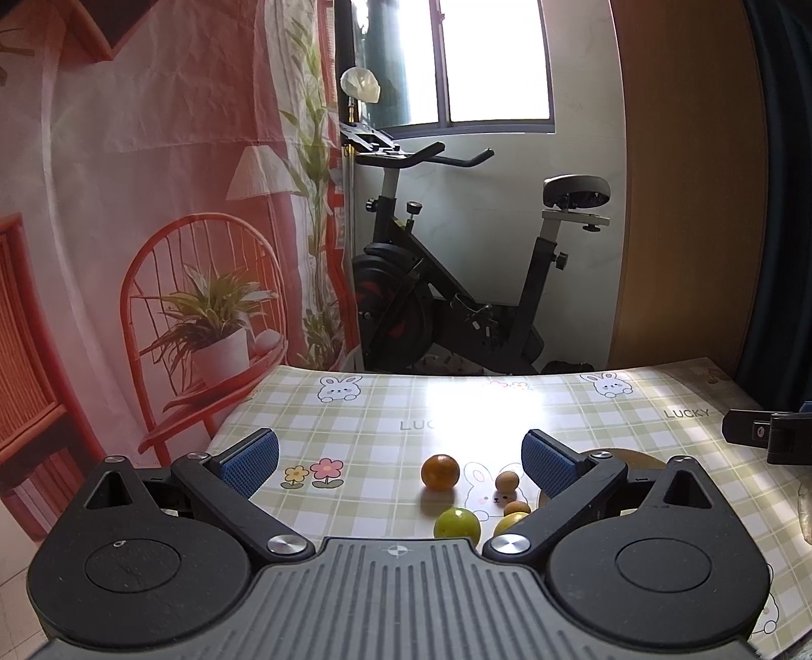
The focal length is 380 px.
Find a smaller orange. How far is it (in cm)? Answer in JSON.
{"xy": [441, 470], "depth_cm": 39.5}
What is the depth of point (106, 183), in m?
0.430
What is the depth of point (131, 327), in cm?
51.7
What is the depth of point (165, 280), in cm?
57.2
